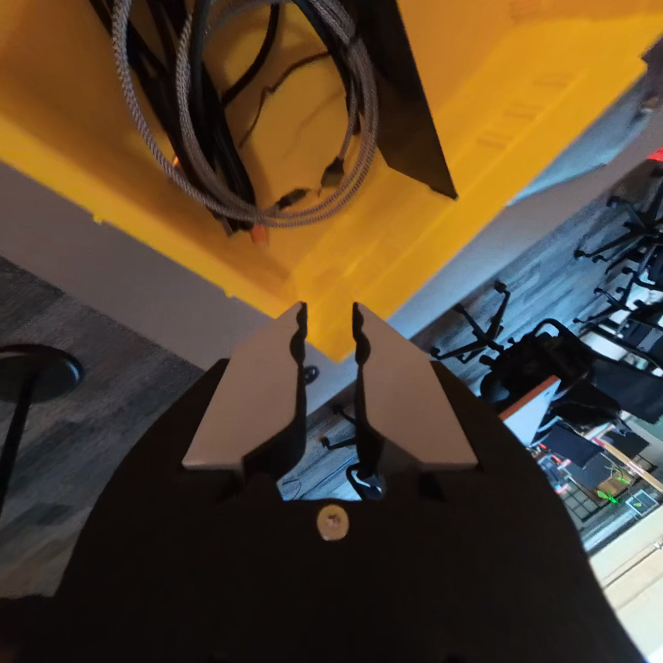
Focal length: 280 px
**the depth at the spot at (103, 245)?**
Approx. 18.0 cm.

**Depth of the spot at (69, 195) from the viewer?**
Approx. 12.2 cm.

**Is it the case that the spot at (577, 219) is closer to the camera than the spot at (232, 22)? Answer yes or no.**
No.

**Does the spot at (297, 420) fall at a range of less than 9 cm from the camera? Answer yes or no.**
Yes.

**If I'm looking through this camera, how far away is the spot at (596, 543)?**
Approx. 466.0 cm.

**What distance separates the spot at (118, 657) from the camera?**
Approx. 3.6 cm.

